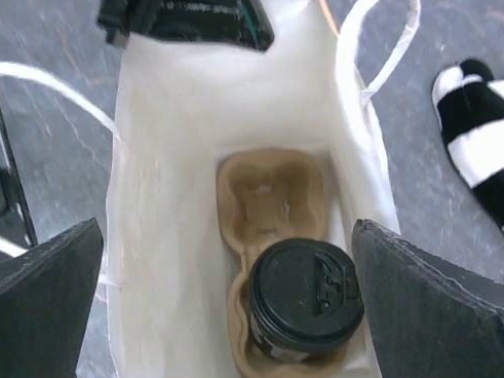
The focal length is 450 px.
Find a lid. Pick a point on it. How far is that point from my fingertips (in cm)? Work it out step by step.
Where the fingertips would meet: at (226, 229), depth ≈ 15.0 cm
Lid: at (307, 303), depth ≈ 33.1 cm
Forward = object depth - fingertip depth = 33.1 - 15.0 = 18.1 cm
Right of the fingertips ≈ 5.9 cm
Down from the fingertips ≈ 7.6 cm
Straight-line distance = sqrt(forward^2 + right^2 + down^2) = sqrt(18.1^2 + 5.9^2 + 7.6^2) = 20.5 cm
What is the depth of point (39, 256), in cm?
10.8
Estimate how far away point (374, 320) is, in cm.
12.7
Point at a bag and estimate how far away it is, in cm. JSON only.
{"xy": [249, 84], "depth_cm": 33.7}
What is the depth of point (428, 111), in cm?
55.1
